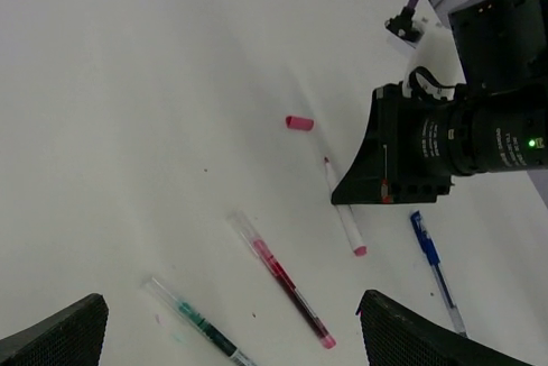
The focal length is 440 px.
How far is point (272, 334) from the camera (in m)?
0.360
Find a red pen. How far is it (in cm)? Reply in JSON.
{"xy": [240, 221], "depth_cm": 39.0}
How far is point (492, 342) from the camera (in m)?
0.480
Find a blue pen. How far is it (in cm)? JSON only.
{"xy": [416, 219], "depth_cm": 49.7}
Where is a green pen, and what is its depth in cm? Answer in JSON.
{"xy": [155, 284], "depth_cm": 33.1}
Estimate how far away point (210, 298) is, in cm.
34.7
